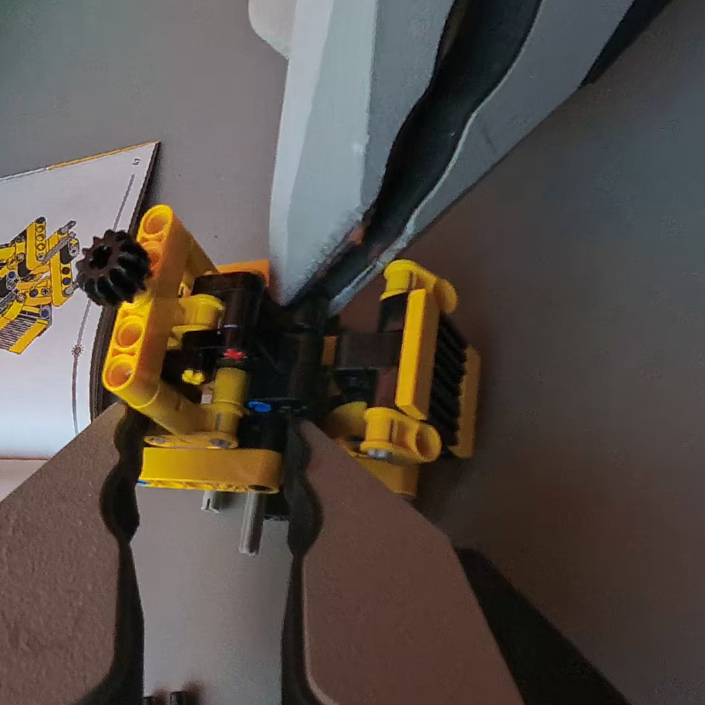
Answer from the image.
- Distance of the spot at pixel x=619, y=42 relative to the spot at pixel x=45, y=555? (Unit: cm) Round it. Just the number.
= 14
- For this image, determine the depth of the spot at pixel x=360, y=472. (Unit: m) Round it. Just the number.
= 0.11
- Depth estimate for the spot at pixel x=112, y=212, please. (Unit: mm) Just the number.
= 211
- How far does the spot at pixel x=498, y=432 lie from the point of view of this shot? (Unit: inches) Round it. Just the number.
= 6
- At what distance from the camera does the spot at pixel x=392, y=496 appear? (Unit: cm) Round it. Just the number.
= 10
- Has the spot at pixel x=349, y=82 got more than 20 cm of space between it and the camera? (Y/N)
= N
